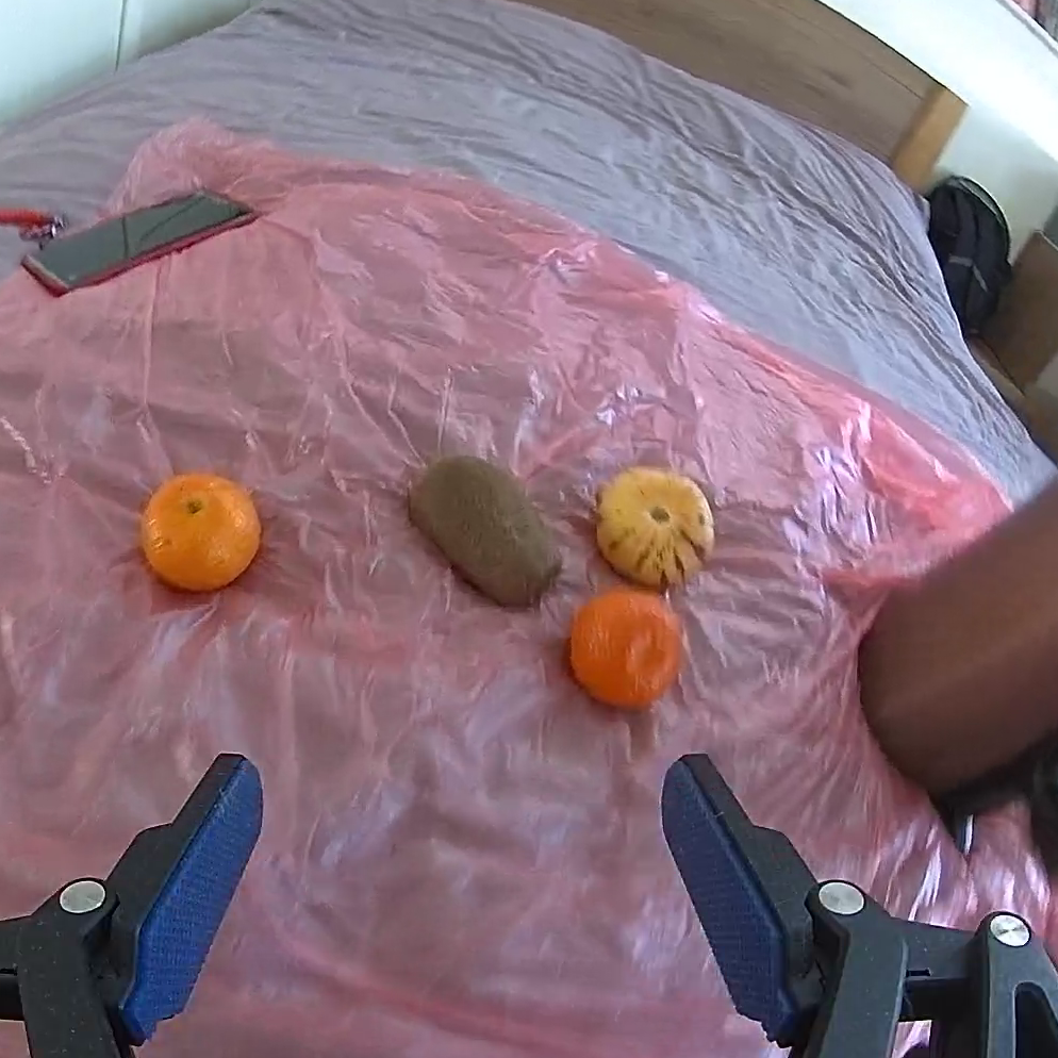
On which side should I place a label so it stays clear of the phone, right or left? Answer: right
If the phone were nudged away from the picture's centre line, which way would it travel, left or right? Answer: left
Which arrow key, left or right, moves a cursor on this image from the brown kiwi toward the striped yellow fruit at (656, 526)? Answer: right
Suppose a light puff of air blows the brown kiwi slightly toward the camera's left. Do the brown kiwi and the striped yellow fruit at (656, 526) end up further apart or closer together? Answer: further apart
